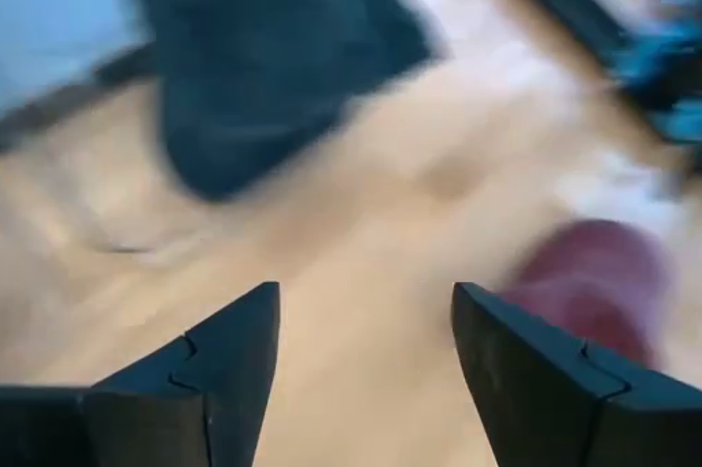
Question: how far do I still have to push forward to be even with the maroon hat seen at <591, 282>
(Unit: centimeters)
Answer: ~24.7 cm.

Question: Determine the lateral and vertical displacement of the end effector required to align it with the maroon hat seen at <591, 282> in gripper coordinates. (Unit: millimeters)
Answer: 229 mm to the right; 121 mm down.

